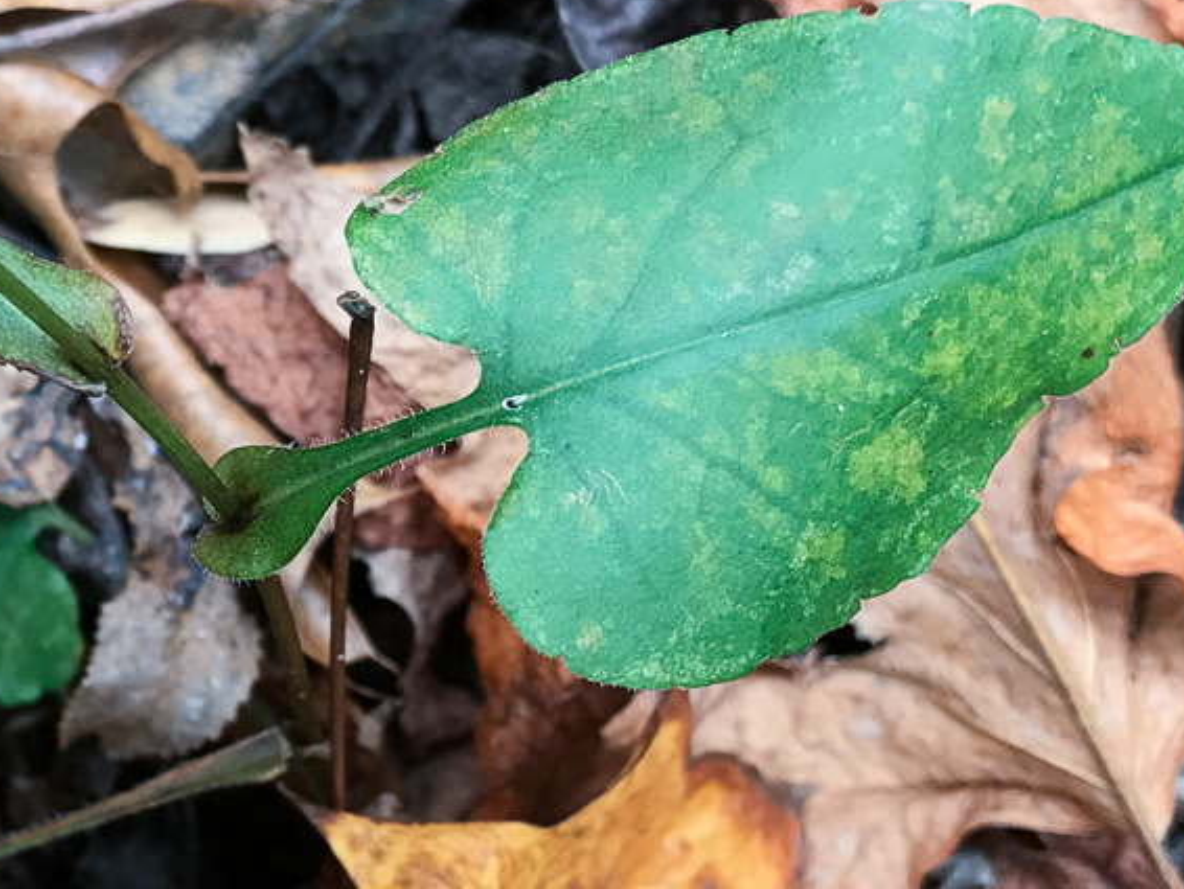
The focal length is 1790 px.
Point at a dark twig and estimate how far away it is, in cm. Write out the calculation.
Position in the image: (346, 540)
Edges: (333, 804), (358, 298)
Apparent span = √((358 - 333)² + (804 - 298)²) = 507 px
Actual span ≈ 4.6 cm
Distance = focal length × actual span / apparent span = 1790 × 4.6 / 507 = 16.2 cm
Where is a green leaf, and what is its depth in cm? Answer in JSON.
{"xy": [798, 304], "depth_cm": 14.0}
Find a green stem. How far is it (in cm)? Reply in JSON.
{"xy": [82, 356], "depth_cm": 13.8}
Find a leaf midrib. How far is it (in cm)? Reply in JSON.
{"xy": [896, 281], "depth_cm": 13.9}
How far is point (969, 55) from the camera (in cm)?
13.7
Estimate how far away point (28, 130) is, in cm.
19.8
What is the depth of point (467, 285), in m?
0.14
